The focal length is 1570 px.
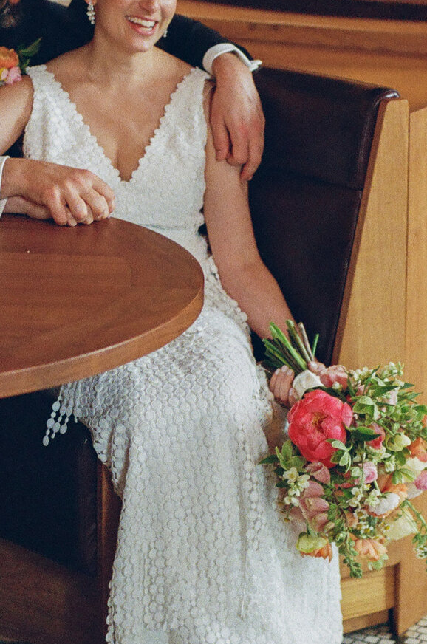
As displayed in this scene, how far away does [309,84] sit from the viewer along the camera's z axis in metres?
2.73

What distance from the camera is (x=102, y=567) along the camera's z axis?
258cm

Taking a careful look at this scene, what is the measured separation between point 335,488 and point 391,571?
0.59 meters

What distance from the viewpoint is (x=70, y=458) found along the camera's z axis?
2.55m

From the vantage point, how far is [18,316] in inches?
76.4

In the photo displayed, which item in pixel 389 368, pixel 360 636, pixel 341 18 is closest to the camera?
pixel 389 368

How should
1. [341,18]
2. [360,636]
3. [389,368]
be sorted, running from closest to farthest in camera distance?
[389,368], [360,636], [341,18]

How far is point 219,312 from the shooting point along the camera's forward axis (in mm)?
2715

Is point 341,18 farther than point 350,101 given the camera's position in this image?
Yes

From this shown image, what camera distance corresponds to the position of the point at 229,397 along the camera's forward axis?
2478 millimetres

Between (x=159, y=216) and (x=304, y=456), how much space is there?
581mm

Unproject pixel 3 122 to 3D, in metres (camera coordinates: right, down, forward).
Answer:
(-0.38, -0.36, 2.77)

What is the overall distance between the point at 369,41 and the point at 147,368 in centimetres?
132

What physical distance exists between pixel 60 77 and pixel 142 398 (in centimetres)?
69

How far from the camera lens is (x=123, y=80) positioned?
2.82 m

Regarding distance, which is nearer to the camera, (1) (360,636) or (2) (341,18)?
(1) (360,636)

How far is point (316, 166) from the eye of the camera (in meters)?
2.69

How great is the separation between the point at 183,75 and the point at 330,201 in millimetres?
394

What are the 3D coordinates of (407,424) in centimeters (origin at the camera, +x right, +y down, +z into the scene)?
(30, 16, 244)

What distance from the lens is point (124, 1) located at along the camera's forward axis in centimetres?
269

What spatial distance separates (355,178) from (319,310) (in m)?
0.24

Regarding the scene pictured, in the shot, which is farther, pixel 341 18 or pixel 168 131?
pixel 341 18

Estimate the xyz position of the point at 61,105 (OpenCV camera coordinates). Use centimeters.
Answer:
(-27, -39, 279)
